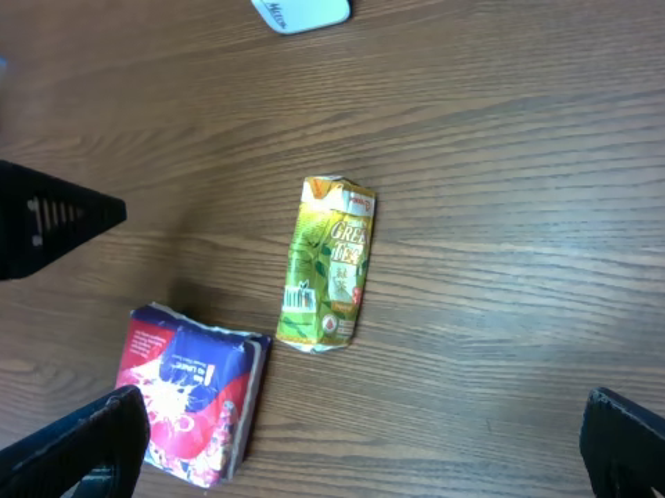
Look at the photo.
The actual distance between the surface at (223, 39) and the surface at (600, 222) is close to 16.8 inches.
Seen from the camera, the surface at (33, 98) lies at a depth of 25.4 inches.
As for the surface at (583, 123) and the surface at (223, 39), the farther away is the surface at (223, 39).
